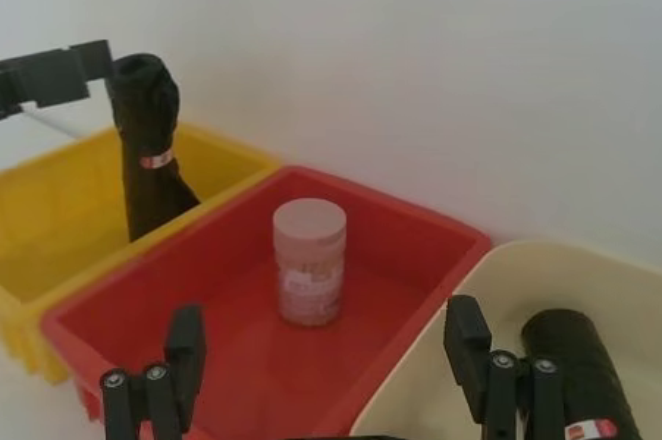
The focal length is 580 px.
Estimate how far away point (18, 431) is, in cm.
33.8
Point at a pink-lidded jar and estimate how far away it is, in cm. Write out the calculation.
Location: (307, 225)
Edges: (309, 198), (309, 324)
Apparent size = 324 - 198 = 126 px
Real size ≈ 8.8 cm
Distance = focal length * real size / apparent size = 580 * 8.8 / 126 = 40.5 cm
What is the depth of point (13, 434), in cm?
33.6
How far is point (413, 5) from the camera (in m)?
0.378
